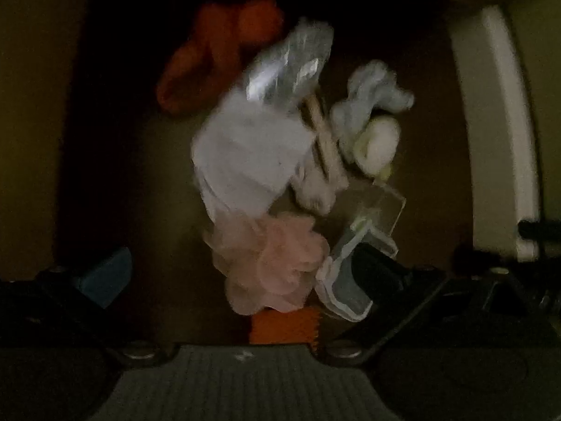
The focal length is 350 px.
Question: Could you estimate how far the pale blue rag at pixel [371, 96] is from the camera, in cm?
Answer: about 36.5cm

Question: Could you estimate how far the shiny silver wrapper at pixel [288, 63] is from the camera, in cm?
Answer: about 33.7cm

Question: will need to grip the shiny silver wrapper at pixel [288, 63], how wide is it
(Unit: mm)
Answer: about 62mm

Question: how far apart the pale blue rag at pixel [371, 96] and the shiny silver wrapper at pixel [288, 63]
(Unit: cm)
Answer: about 10.7cm

